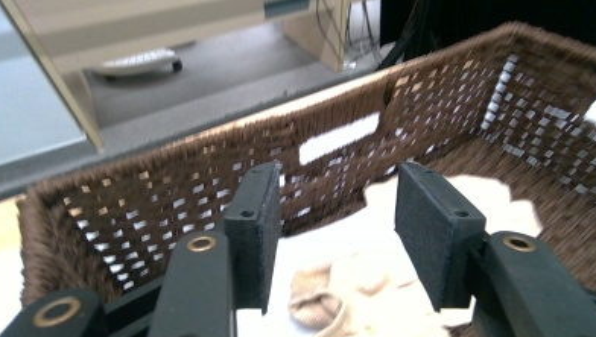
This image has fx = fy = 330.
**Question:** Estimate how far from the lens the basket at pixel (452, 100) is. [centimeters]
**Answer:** around 30.2 centimeters

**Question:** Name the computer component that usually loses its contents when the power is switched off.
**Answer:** RAM

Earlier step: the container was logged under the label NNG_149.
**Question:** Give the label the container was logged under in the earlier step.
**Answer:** NNG_149

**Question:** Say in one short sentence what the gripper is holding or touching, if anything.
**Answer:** The gripper's fingers are open and do not appear to be holding anything.

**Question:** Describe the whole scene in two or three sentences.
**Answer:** A dark two-fingered gripper is positioned over a brown woven basket with an oval handle opening in its side. Inside the basket are some pale, soft-looking items, white and beige with a brownish patch. Behind it are pale furniture, a grey floor area and some dark cables.

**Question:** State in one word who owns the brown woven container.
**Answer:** Unknown

